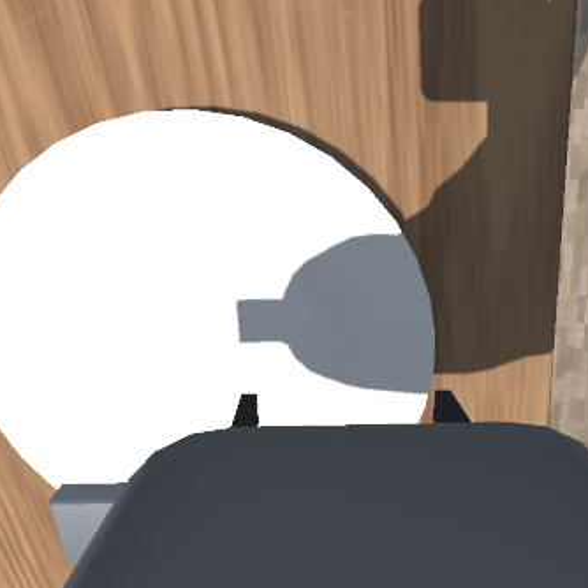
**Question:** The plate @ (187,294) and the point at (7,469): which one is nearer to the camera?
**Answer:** The plate @ (187,294).

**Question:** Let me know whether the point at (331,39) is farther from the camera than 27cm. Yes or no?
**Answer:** No.

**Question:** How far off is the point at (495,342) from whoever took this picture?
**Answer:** Roughly 17.6cm.

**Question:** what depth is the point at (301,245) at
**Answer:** Roughly 16.0cm.

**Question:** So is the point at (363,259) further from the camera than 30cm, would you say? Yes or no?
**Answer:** No.

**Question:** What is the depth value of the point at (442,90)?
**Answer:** Roughly 15.2cm.

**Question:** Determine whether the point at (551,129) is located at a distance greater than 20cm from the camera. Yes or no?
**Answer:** No.

